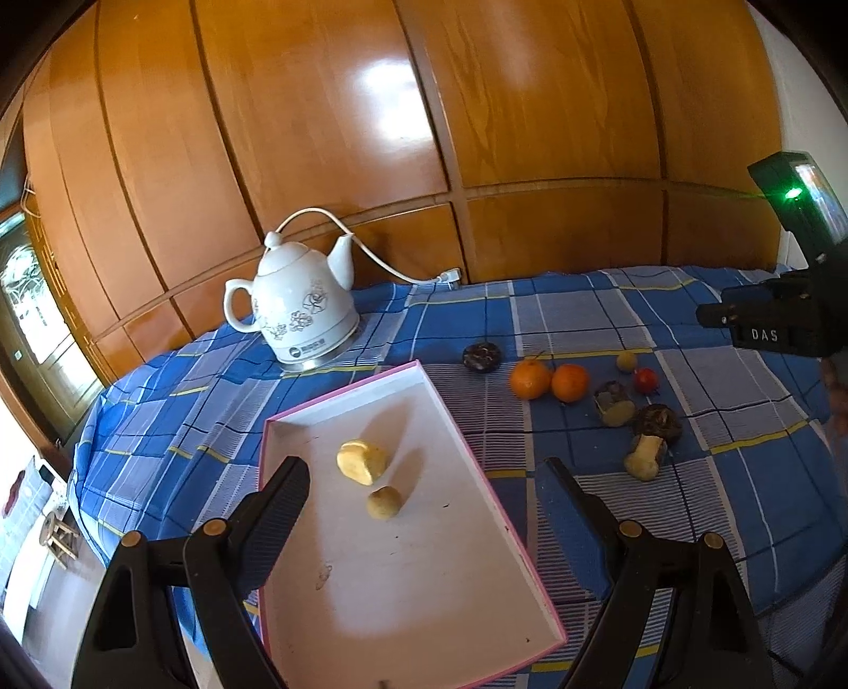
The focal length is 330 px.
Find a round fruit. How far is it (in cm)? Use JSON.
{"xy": [531, 376], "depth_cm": 30.3}
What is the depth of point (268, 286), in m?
0.405
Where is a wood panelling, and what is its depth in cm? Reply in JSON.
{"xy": [186, 202], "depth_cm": 51.0}
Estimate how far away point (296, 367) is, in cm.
46.8
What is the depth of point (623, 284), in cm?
44.1
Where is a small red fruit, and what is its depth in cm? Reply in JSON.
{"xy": [646, 381], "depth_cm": 27.3}
